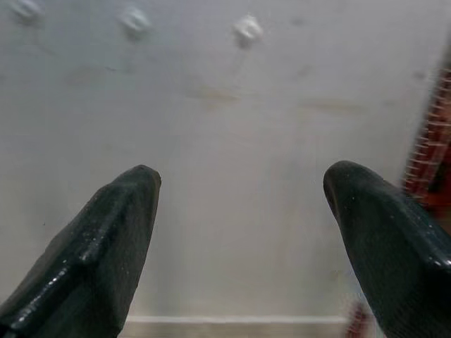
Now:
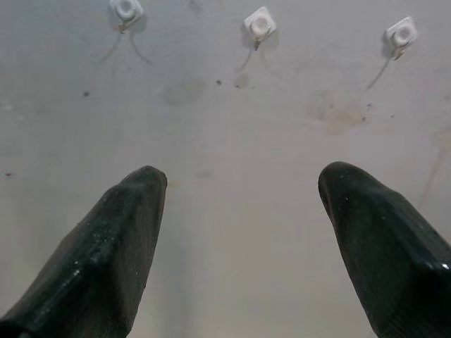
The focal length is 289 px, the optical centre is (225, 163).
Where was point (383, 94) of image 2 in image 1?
[245, 76]
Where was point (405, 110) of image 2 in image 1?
[265, 89]
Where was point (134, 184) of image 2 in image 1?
on the gripper
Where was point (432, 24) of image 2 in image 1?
[270, 23]
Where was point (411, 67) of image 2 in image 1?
[262, 55]
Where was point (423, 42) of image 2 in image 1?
[267, 36]
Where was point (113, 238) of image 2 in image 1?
on the gripper
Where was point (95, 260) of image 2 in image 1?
on the gripper
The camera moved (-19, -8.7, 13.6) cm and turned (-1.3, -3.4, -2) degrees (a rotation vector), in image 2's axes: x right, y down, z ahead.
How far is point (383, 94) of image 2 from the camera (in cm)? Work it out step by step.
Match in image 1: (245, 76)
Lens distortion: small
Corrected for the turn = (245, 76) rotated by (1.3, 3.4, 2) degrees = (266, 69)
Parallax in x = 266 - 383 = -117 px
Pixels from centre = 266 - 225 = 41 px
Depth = (focal length * move right - pixels from centre * move ahead) / parallax = (289 * (-19) - 41 * 13.6) / (-117) = (-5491 - 557.6) / (-117) = -6048.6 / (-117) = 51.7 cm
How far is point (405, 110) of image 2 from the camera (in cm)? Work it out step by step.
Match in image 1: (265, 89)
Lens distortion: small
Corrected for the turn = (265, 89) rotated by (1.3, 3.4, 2) degrees = (286, 83)
Parallax in x = 286 - 405 = -119 px
Pixels from centre = 286 - 225 = 61 px
Depth = (focal length * move right - pixels from centre * move ahead) / parallax = (289 * (-19) - 61 * 13.6) / (-119) = (-5491 - 829.6) / (-119) = -6320.6 / (-119) = 53.1 cm
